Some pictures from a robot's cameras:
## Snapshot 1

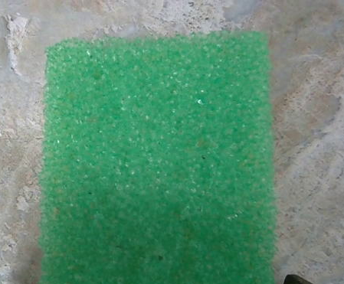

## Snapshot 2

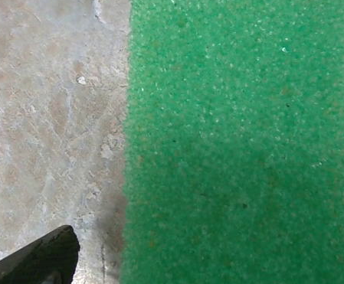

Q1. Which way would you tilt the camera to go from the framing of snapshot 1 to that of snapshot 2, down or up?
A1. down

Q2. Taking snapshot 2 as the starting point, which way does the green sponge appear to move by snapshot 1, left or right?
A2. left

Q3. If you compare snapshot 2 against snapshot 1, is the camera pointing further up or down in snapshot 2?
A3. down

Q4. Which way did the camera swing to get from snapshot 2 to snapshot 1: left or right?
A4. right

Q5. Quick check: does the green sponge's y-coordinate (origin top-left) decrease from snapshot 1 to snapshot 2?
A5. yes

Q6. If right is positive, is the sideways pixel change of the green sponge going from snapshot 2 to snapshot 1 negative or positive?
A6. negative

